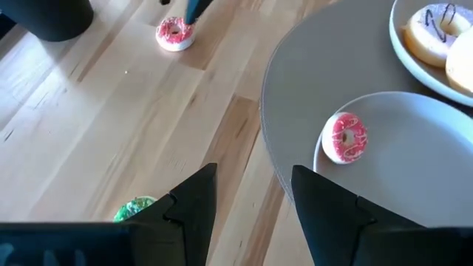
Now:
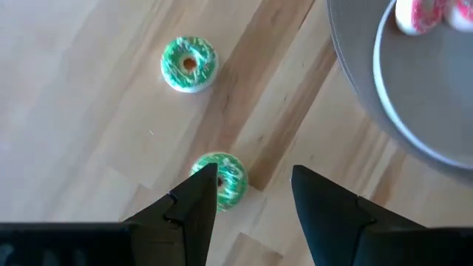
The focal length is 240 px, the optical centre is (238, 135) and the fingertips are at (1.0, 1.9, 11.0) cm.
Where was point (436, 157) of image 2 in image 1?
out of view
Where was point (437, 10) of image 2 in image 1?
[358, 141]
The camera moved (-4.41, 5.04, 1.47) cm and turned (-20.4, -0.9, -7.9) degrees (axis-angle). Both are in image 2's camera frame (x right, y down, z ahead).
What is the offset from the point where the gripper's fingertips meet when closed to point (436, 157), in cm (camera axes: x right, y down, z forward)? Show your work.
Same point in image 1: out of view, so can't triangulate
Depth by eye ≈ 22.2 cm
Right of the camera ≈ 18.6 cm
Down from the camera ≈ 2.1 cm
From the fingertips = (right, down, depth) − fingertips = (18.6, 2.1, 22.2) − (1.0, 1.9, 11.0) = (17.6, 0.2, 11.2) cm
Would closing now pinch that exact spot? no
